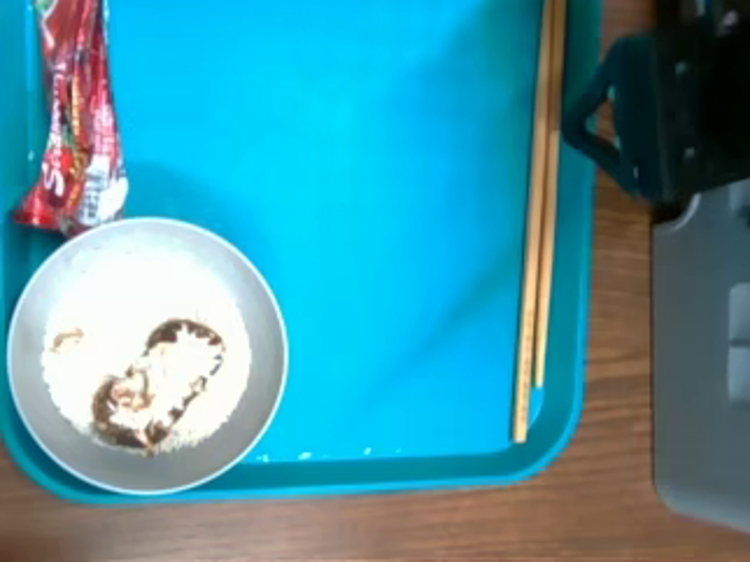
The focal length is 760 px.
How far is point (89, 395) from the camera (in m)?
0.349
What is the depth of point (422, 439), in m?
0.408
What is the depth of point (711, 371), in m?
0.388
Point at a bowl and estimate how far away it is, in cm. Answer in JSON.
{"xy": [136, 474], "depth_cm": 34.2}
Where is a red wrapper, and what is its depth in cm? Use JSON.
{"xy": [75, 199], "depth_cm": 31.6}
